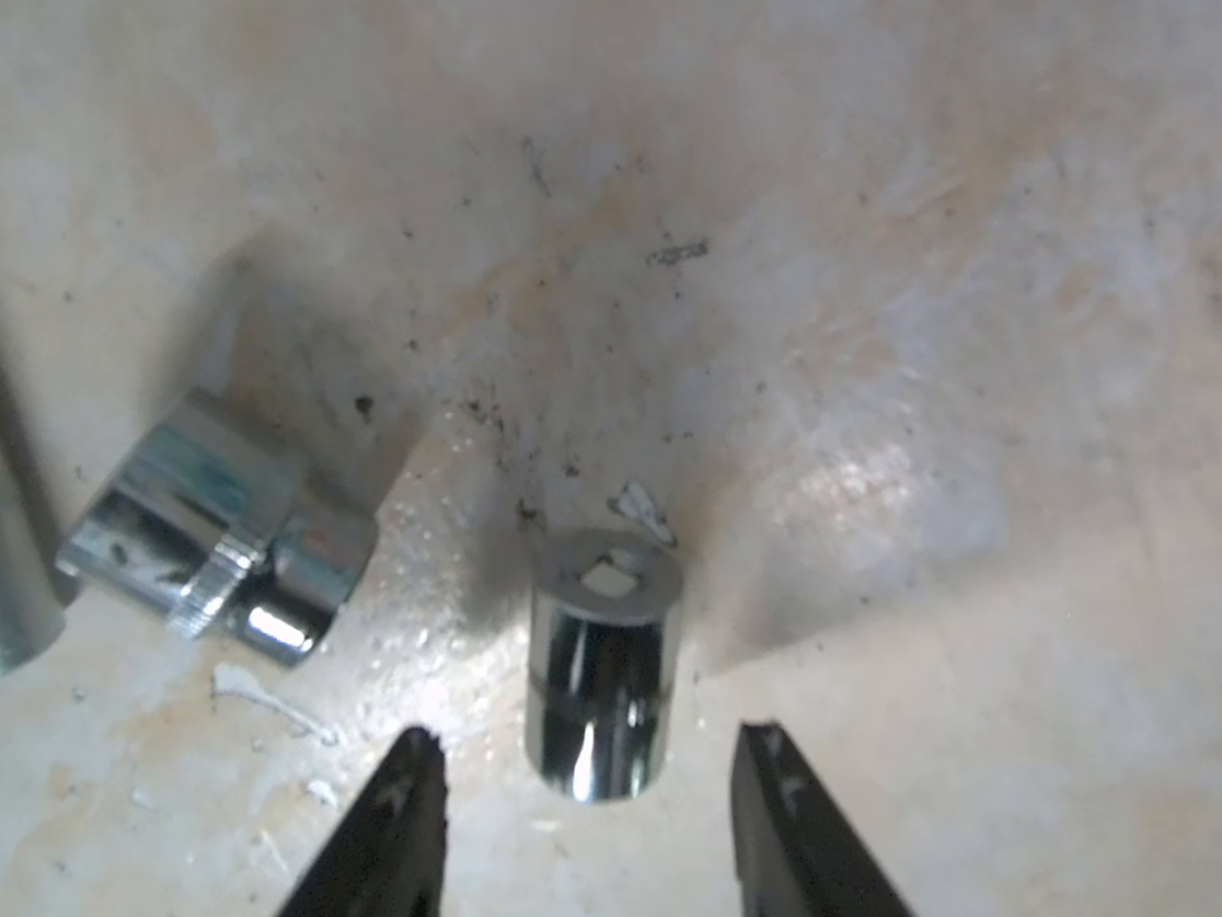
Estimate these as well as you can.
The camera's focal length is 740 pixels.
[request] If you number the objects in this photo along a horizontal line so that the short chrome socket at x=604, y=661 gets a larger number than the knurled chrome socket at x=227, y=539, do you start counting from the left or right?
1: left 2: right
[reply] 1
[request] If the short chrome socket at x=604, y=661 and the knurled chrome socket at x=227, y=539 exchange spots in this image, where does the knurled chrome socket at x=227, y=539 sit relative to the short chrome socket at x=604, y=661, right or left?
1: left 2: right
[reply] 2
